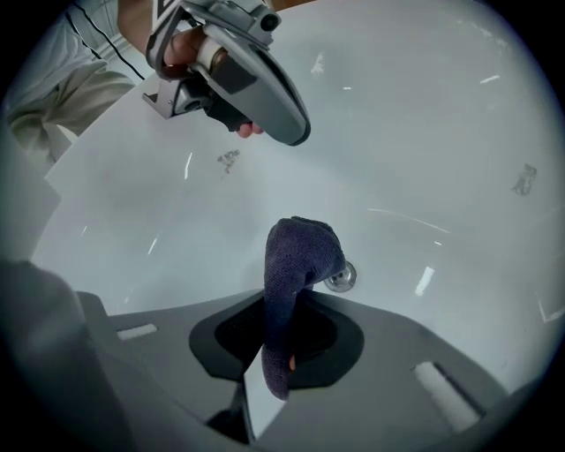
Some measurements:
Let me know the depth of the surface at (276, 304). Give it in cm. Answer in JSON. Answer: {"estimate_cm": 8.5}
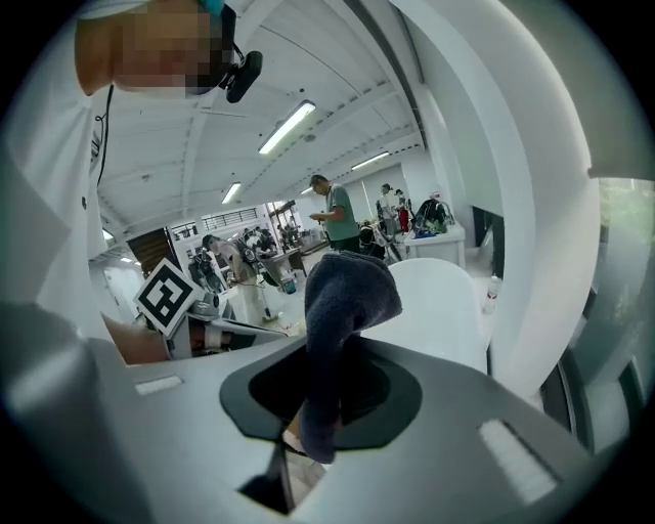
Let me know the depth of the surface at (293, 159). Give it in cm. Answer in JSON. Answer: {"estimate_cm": 327.9}
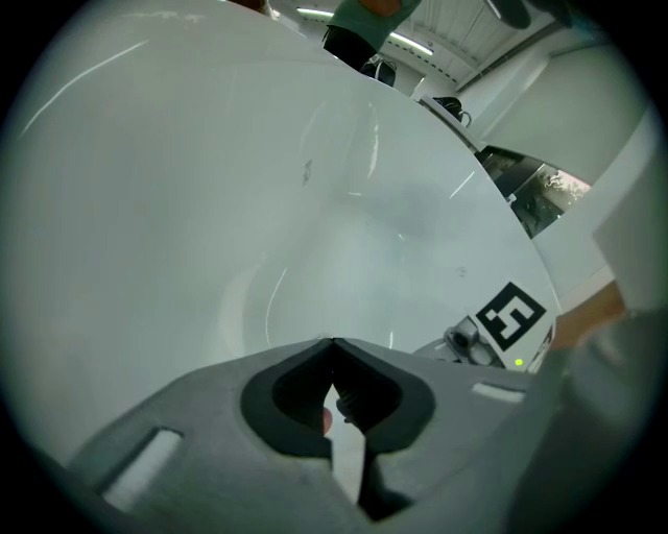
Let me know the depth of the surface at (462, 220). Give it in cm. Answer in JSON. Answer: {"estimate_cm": 47.5}
